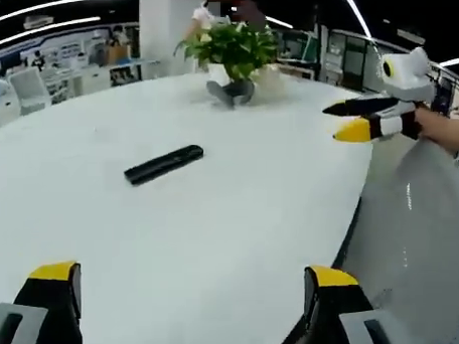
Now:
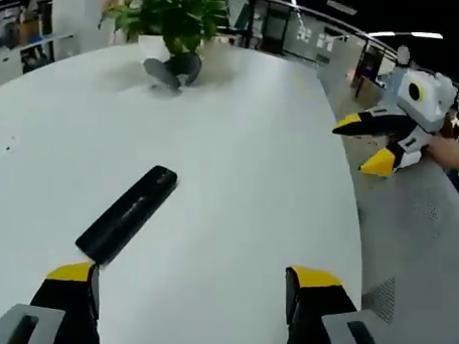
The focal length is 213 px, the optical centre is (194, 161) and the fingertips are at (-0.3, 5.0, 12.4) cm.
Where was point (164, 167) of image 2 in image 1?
[197, 146]
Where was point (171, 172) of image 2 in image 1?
[200, 149]
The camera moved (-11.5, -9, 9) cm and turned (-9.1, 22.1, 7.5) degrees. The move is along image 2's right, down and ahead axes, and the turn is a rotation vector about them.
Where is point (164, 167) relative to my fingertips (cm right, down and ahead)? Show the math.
In image 1: (197, 146)
Lens distortion: small
Without the rotation = (197, 146) rotated by (9.1, -22.1, -7.5) degrees = (105, 114)
Disparity in x = 105 − 164 = -59 px
Pixels from centre = 105 − 194 = -89 px
Depth = (focal length × move right − pixels from centre × move ahead) / disparity = (213 × (-11.5) − (-89) × 9) / (-59) = (-2449.5 − (-801)) / (-59) = -1648.5 / (-59) = 27.9 cm
Right of the camera = (x − centre x) × depth / focal length = (164 − 194) × 27.9 / 213 = -3.9 cm
Down from the camera = (y − centre y) × depth / focal length = (167 − 161) × 27.9 / 213 = 0.8 cm
From the fingertips = (right, down, depth) − fingertips = (-3.9, 0.8, 27.9) − (-0.3, 5.0, 12.4) = (-3.6, -4.2, 15.5) cm
Between the fingers? no
